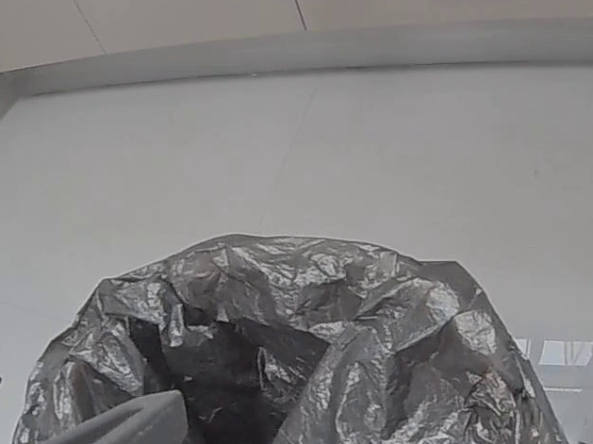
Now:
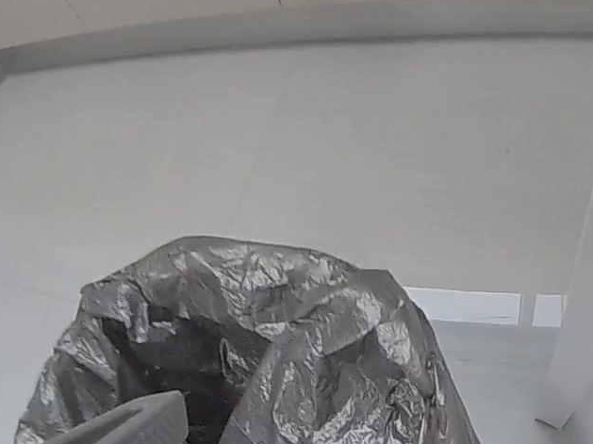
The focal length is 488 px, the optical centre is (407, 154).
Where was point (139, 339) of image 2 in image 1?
[173, 343]
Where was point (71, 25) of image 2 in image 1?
[88, 48]
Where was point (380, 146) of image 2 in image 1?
[405, 171]
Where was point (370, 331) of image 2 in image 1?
[448, 322]
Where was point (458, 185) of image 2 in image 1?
[488, 208]
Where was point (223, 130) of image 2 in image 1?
[242, 155]
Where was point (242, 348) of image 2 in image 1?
[285, 357]
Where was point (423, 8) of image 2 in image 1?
[446, 36]
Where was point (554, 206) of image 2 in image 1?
[587, 228]
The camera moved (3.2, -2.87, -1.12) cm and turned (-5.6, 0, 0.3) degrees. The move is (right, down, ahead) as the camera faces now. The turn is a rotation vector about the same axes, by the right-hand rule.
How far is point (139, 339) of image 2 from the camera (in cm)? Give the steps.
In image 1: (173, 343)
Lens distortion: too large to triangulate
Depth ≈ 23.3 cm
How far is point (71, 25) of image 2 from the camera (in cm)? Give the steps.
In image 1: (88, 48)
Lens distortion: too large to triangulate
Depth ≈ 72.0 cm
